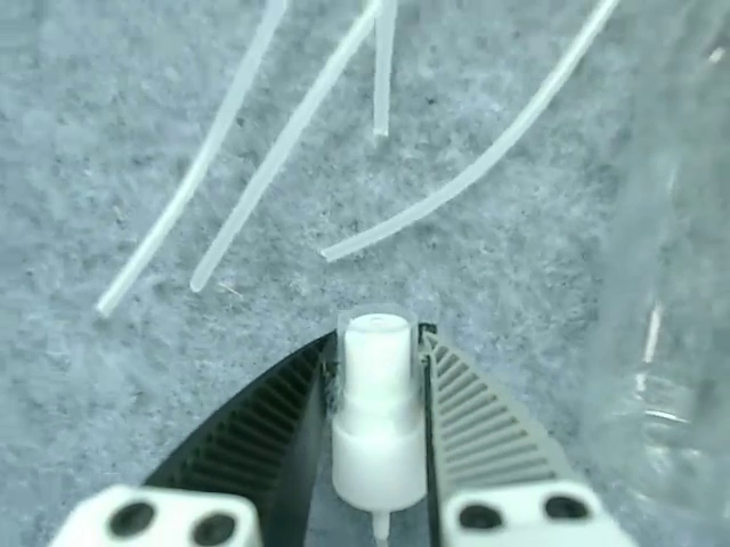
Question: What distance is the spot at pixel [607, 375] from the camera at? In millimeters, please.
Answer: about 127 mm

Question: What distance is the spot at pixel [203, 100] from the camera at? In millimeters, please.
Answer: about 115 mm

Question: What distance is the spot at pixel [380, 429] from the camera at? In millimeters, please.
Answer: about 118 mm

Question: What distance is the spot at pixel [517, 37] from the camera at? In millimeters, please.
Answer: about 106 mm

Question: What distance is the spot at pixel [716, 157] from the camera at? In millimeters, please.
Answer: about 110 mm

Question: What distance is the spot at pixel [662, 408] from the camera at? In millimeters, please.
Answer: about 129 mm

